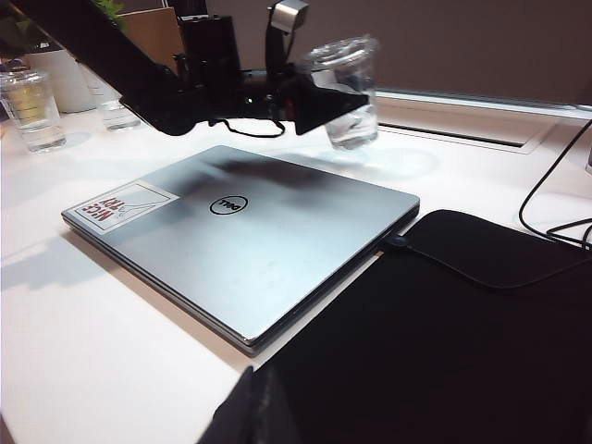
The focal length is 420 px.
[request] Are the gripper fingertips closer than 600mm to the laptop?
[reply] yes
